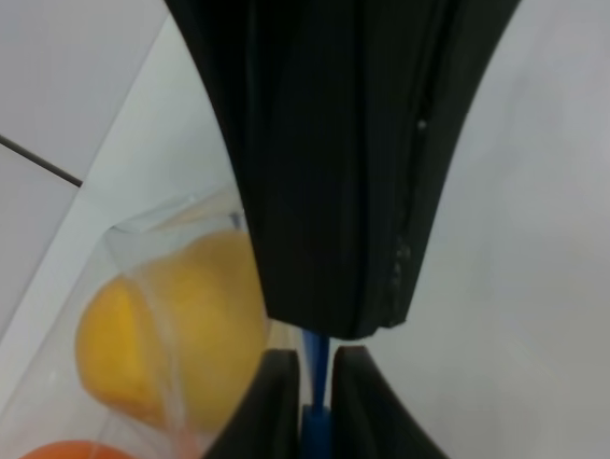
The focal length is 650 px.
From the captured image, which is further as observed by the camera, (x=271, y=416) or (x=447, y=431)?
(x=447, y=431)

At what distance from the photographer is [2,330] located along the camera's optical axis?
467mm

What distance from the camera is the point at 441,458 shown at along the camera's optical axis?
0.278 feet

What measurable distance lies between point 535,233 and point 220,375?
0.430 ft

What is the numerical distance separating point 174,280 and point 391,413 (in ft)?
0.582

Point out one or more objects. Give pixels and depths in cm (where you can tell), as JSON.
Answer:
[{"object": "yellow produce", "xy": [167, 332], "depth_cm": 24.8}, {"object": "blue zip strip", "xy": [315, 429]}]

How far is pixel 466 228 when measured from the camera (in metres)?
0.263

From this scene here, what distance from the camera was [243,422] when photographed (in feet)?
0.305

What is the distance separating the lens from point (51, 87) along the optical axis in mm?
463

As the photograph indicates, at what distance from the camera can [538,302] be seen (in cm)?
23.1

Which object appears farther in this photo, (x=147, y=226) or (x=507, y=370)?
(x=147, y=226)

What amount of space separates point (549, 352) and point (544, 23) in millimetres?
144

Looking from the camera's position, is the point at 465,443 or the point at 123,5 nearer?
the point at 465,443

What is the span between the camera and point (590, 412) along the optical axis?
8.08 inches

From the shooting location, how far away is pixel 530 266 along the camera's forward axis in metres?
0.238

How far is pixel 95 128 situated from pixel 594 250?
37.8 centimetres

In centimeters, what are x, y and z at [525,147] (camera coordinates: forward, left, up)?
(26.2, -8.7, 3.3)

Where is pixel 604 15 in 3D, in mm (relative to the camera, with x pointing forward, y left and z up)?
(264, -119, 85)
